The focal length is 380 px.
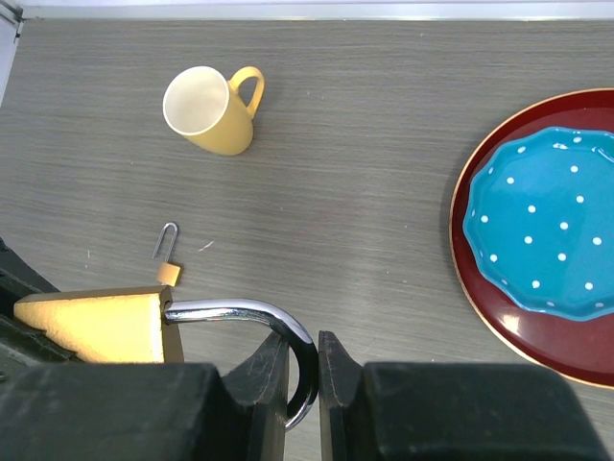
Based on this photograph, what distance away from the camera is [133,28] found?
0.51 meters

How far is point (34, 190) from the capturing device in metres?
0.55

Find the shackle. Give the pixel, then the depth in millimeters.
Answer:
(245, 309), 128 millimeters

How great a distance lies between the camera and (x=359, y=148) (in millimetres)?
442

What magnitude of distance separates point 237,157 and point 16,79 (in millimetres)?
380

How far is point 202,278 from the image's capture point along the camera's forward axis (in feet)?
1.62

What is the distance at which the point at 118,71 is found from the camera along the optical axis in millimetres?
516

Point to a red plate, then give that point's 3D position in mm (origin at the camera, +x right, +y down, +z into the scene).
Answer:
(499, 317), at (193, 88, 378)

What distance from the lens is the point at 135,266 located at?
517 mm

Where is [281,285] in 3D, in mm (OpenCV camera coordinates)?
(-34, 69, 468)

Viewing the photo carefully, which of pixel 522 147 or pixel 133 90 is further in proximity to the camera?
pixel 133 90

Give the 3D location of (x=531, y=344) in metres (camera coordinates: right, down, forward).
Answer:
(0.222, 0.114, 0.371)

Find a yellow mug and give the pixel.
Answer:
(213, 110)

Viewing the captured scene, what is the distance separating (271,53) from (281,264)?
26.3 centimetres

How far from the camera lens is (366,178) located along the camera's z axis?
0.44 meters

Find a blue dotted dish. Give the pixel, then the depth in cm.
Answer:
(542,226), 37.5 cm

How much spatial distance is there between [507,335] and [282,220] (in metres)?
0.28

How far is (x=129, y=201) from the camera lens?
0.52 meters

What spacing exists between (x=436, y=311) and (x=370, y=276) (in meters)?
0.08

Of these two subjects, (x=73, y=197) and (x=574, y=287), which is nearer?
(x=574, y=287)
